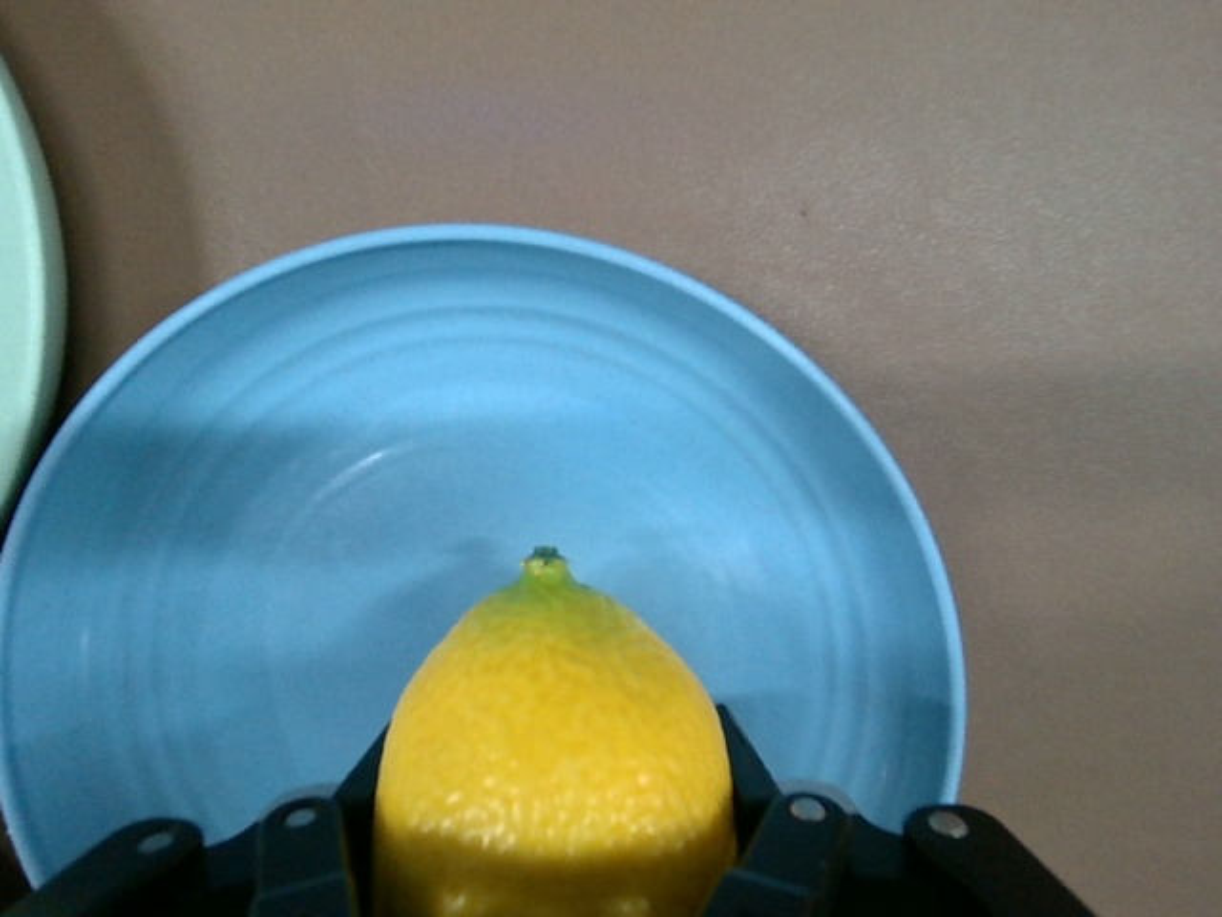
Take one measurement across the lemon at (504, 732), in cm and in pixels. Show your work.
Physical span ≈ 5.5 cm
Opposite edges: (388, 732), (720, 732)
Apparent span = 720 - 388 = 332 px
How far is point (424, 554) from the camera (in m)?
0.16
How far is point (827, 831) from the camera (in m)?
0.11
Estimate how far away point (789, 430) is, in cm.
14.7
